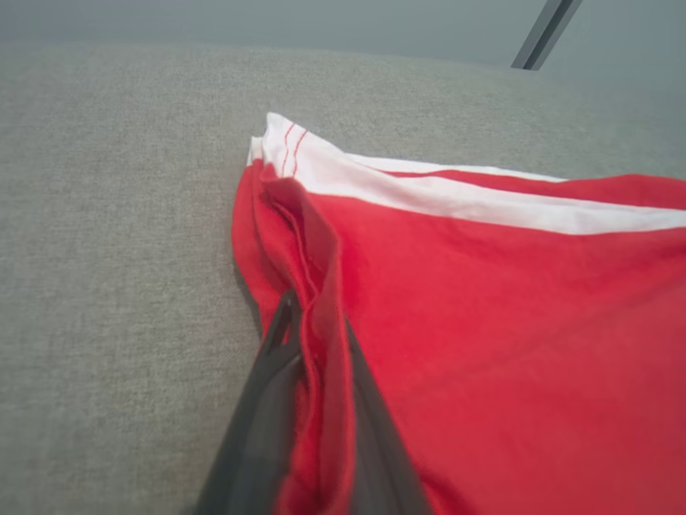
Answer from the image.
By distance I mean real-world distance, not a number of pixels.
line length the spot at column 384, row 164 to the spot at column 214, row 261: 0.10 m
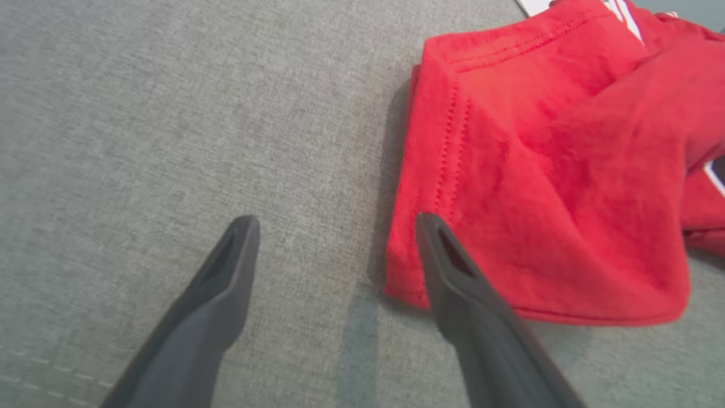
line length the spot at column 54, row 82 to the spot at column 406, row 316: 0.14 m
